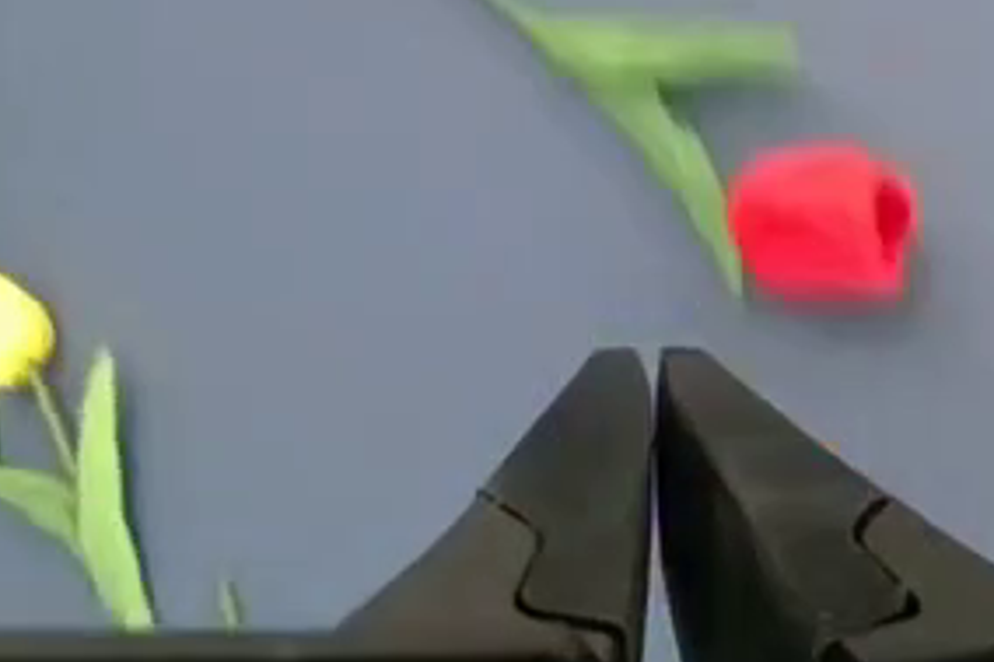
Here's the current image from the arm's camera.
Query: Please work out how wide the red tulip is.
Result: approximately 4.3 centimeters
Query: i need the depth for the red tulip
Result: approximately 25.9 centimeters
